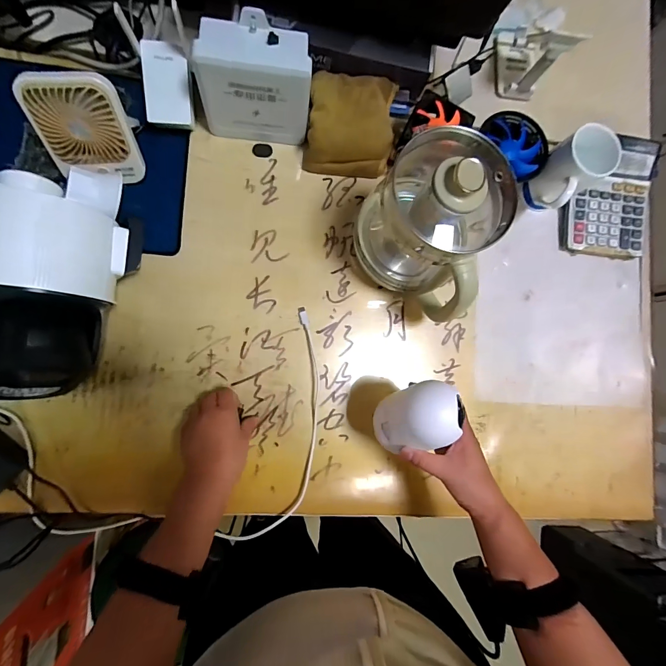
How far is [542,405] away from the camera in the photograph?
0.545 metres

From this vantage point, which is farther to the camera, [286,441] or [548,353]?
[548,353]

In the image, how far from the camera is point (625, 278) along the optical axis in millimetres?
580

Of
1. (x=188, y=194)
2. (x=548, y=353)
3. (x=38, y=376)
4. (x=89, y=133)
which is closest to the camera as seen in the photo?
(x=38, y=376)

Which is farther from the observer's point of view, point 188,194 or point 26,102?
point 188,194

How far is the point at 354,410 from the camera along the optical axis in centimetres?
50.3

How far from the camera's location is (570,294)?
0.570m

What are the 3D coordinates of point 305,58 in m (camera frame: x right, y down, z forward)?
(-0.031, -0.319, 0.414)

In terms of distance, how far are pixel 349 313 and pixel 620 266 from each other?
454 millimetres

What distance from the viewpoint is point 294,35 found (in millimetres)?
417

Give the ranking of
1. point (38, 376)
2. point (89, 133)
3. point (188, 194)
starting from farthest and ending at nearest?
point (188, 194) > point (89, 133) > point (38, 376)

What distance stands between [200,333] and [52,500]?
272mm

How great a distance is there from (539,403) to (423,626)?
347 millimetres

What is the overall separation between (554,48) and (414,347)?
45.3 centimetres

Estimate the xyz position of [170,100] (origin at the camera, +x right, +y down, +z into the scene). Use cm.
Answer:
(-20.8, -29.9, 45.7)

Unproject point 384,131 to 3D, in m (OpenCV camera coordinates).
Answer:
(0.070, -0.277, 0.490)

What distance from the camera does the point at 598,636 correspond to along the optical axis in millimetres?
303

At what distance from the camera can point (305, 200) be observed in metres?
0.522

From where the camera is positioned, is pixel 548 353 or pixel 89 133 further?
pixel 548 353

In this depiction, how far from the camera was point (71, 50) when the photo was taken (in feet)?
1.610

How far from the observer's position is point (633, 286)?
57.8 centimetres

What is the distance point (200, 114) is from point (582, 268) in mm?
628

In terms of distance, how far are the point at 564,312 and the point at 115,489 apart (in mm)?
693
